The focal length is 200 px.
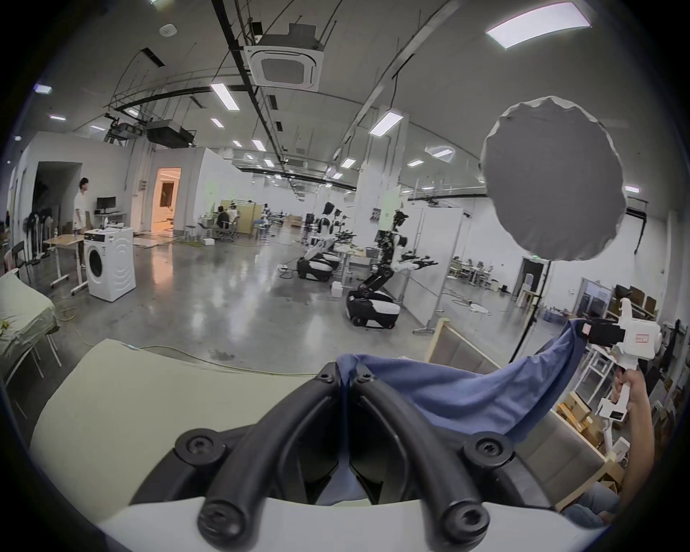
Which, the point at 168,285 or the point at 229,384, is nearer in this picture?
the point at 229,384

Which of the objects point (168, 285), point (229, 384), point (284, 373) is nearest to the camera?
point (229, 384)

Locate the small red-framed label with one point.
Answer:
(642, 337)

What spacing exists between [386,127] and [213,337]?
467.9 cm

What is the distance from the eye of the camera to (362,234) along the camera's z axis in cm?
584.5

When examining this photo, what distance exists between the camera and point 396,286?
150.49 inches

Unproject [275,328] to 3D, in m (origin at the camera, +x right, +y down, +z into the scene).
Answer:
(-0.781, 0.577, 2.145)

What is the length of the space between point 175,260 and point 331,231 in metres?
3.500

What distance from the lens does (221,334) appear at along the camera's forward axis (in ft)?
5.781

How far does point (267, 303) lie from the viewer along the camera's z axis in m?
2.690

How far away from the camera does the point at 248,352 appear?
1642mm

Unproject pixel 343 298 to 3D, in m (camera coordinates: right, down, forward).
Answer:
(-0.025, 0.369, 3.483)

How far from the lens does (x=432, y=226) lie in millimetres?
2905

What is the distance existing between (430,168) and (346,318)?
6986 millimetres

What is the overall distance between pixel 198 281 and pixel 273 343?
79.74 inches

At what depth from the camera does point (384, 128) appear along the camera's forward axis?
3.553 meters

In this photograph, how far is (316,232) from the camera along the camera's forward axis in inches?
160.96

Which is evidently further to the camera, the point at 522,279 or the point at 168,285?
the point at 522,279
